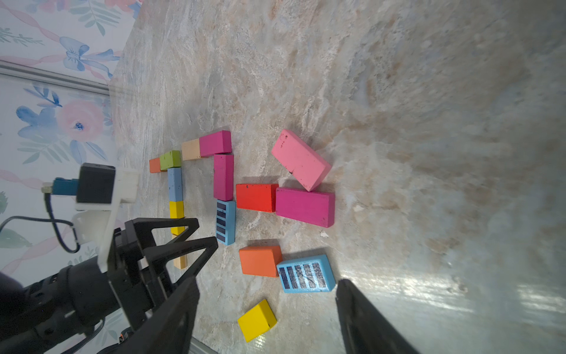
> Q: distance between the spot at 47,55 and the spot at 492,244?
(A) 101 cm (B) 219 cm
A
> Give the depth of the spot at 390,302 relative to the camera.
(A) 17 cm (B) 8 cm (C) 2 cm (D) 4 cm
A
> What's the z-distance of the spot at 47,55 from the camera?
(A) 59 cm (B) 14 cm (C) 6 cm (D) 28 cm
A
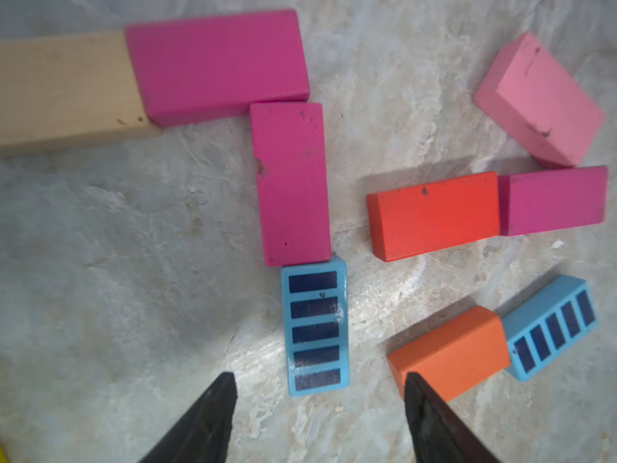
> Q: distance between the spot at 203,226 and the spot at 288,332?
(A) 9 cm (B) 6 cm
B
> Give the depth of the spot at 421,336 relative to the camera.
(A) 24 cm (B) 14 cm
B
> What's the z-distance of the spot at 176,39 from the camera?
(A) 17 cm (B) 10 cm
B
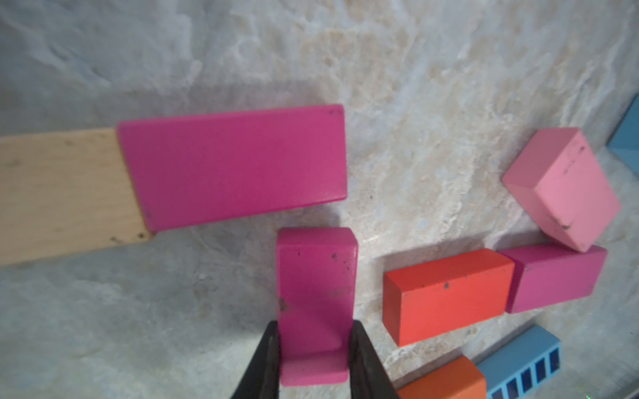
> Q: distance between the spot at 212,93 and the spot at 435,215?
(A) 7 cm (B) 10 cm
B
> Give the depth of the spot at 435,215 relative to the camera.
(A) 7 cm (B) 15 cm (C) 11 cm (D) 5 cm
C
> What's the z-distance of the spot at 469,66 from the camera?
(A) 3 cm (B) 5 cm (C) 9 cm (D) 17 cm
C
